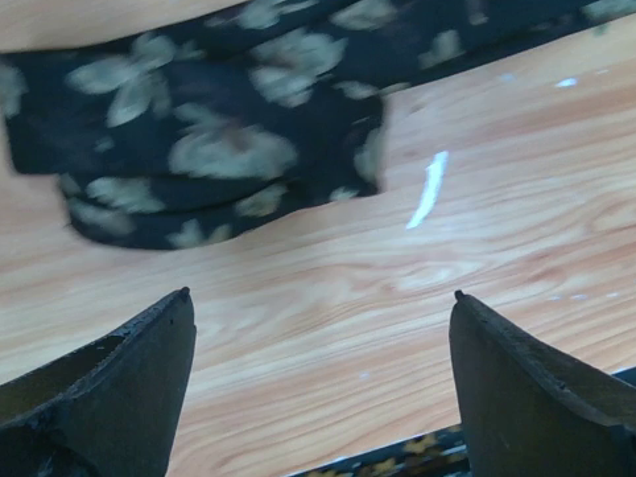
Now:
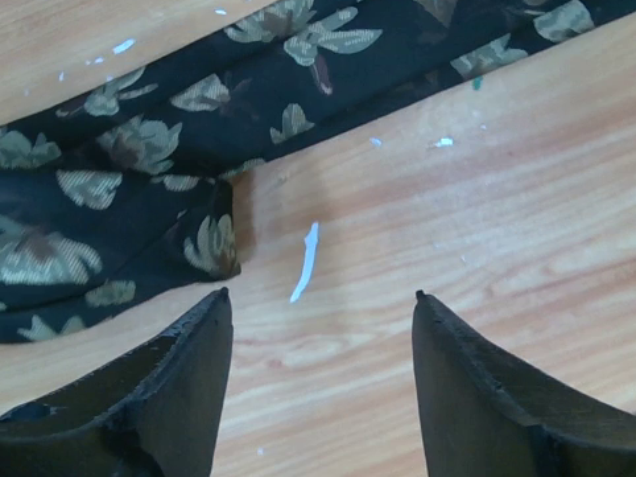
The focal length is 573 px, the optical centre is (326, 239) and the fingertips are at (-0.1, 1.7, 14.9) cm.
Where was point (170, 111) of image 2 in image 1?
[331, 27]
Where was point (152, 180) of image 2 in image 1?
[334, 86]
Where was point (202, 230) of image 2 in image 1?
[367, 142]
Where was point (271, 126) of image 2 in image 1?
[424, 50]
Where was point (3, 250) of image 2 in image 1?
[197, 140]
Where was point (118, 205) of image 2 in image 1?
[310, 104]
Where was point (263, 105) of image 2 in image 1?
[423, 28]
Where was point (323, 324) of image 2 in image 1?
[437, 251]
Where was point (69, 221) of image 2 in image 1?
[265, 115]
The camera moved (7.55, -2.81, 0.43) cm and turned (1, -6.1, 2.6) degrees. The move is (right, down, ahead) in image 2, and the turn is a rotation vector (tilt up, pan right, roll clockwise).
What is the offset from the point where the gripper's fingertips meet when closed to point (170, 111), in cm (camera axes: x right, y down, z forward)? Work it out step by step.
Same point in image 1: (331, 27)
Lens distortion: small
Corrected for the turn = (331, 27) rotated by (-1, 6.1, -2.6) degrees = (383, 36)
Shift in x = 383 − 170 = 213 px
Pixels from centre = 383 − 326 = 57 px
Depth = (focal length × move right − pixels from centre × move ahead) ÷ shift = (573 × 7.55 − 57 × 0.43) ÷ 213 = (4326.15 − 24.51) ÷ 213 = 4301.64 ÷ 213 = 20.2 cm
Right of the camera = (x − centre x) × depth ÷ focal length = (170 − 326) × 20.2 ÷ 573 = -5.5 cm
Down from the camera = (y − centre y) × depth ÷ focal length = (111 − 239) × 20.2 ÷ 573 = -4.5 cm
From the fingertips = (right, down, depth) − fingertips = (-5.5, -4.5, 20.2) − (-0.1, 1.7, 14.9) = (-5.4, -6.2, 5.3) cm
Would closing now pinch that exact spot? no
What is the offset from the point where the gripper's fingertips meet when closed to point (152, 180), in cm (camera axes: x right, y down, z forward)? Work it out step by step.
Same point in image 1: (334, 86)
Lens distortion: small
Corrected for the turn = (334, 86) rotated by (-1, 6.1, -2.6) degrees = (388, 94)
Shift in x = 388 − 152 = 236 px
Pixels from centre = 388 − 326 = 62 px
Depth = (focal length × move right − pixels from centre × move ahead) ÷ shift = (573 × 7.55 − 62 × 0.43) ÷ 236 = (4326.15 − 26.66) ÷ 236 = 4299.49 ÷ 236 = 18.2 cm
Right of the camera = (x − centre x) × depth ÷ focal length = (152 − 326) × 18.2 ÷ 573 = -5.5 cm
Down from the camera = (y − centre y) × depth ÷ focal length = (180 − 239) × 18.2 ÷ 573 = -1.9 cm
From the fingertips = (right, down, depth) − fingertips = (-5.5, -1.9, 18.2) − (-0.1, 1.7, 14.9) = (-5.4, -3.6, 3.3) cm
Would closing now pinch that exact spot? no
